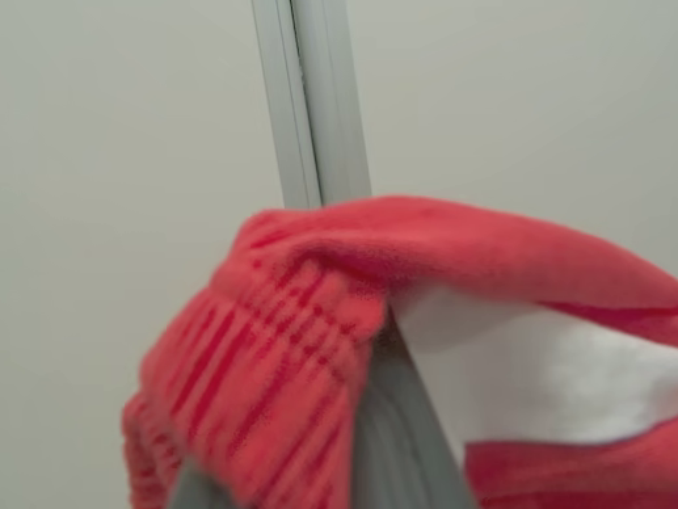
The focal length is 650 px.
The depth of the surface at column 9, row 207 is 39 centimeters.
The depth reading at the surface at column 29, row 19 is 38 centimeters.
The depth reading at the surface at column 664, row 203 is 59 centimeters.
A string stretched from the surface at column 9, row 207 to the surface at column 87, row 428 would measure 15 centimeters.
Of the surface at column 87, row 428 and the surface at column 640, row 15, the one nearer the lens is the surface at column 87, row 428.
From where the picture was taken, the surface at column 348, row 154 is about 47 centimeters away.
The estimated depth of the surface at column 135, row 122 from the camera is 41 centimeters.
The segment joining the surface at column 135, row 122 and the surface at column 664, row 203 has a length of 47 centimeters.
